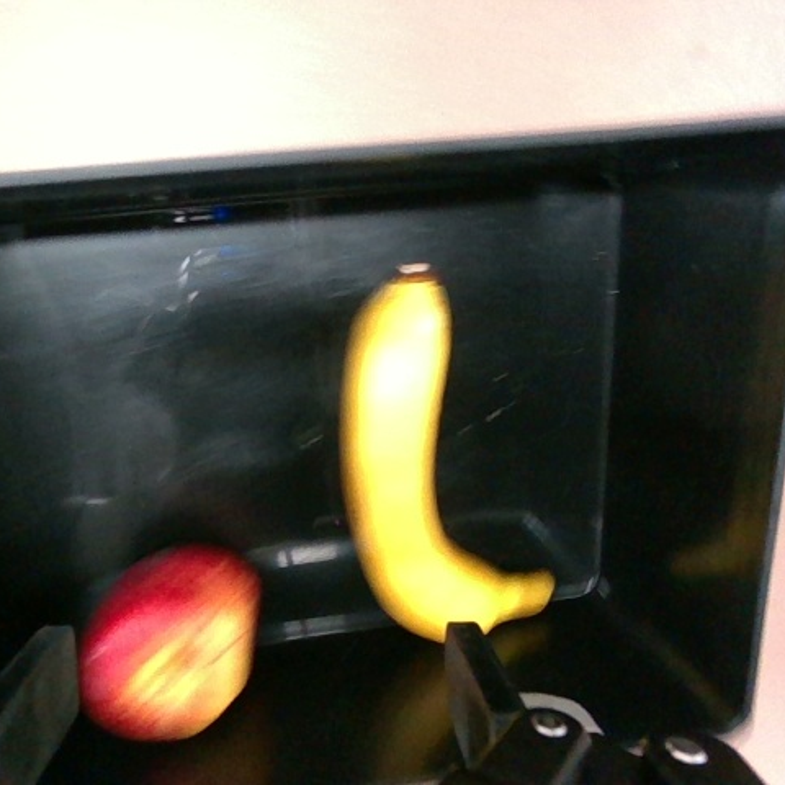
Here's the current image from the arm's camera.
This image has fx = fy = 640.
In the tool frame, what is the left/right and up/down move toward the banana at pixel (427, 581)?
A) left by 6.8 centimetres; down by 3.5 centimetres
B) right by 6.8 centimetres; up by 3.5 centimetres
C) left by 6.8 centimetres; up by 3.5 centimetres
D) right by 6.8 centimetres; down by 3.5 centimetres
D)

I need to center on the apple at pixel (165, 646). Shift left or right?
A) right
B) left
B)

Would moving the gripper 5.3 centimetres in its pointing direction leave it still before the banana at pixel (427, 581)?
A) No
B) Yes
B)

